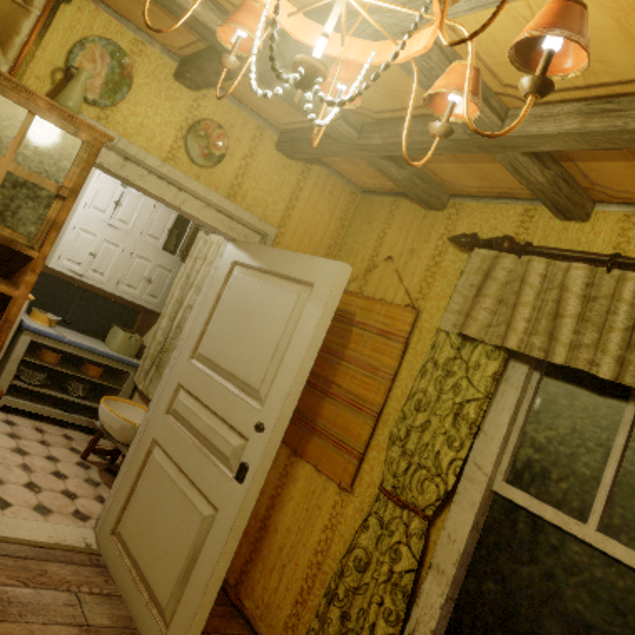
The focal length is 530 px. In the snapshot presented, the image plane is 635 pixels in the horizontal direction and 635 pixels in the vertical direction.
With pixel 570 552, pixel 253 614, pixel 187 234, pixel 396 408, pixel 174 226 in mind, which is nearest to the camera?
pixel 570 552

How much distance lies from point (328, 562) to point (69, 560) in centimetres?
148

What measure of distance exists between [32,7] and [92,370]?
3638 mm

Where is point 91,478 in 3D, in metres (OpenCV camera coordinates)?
(-1.84, 1.28, 4.30)

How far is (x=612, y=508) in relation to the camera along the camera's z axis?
2588 mm

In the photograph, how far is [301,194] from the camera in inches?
147

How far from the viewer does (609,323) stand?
8.27 ft

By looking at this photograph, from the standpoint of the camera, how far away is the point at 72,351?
490cm

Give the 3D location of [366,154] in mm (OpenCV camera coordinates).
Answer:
(271, -942, 3035)

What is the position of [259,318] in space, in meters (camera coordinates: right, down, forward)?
(-0.34, -0.01, 3.02)

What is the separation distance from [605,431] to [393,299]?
1.32 meters

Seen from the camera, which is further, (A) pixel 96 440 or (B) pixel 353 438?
(A) pixel 96 440

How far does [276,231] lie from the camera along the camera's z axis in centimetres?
359

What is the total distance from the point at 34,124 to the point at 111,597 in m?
2.53

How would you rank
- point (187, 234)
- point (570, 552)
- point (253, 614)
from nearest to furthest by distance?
1. point (570, 552)
2. point (253, 614)
3. point (187, 234)

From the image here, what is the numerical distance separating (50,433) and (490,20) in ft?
16.4

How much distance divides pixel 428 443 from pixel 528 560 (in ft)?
1.99

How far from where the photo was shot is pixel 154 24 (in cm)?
261

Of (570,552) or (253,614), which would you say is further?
(253,614)

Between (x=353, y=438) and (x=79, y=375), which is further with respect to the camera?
(x=79, y=375)

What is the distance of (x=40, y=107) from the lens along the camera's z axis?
212 centimetres

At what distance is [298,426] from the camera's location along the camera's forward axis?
3736 mm

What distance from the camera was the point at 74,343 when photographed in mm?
4862
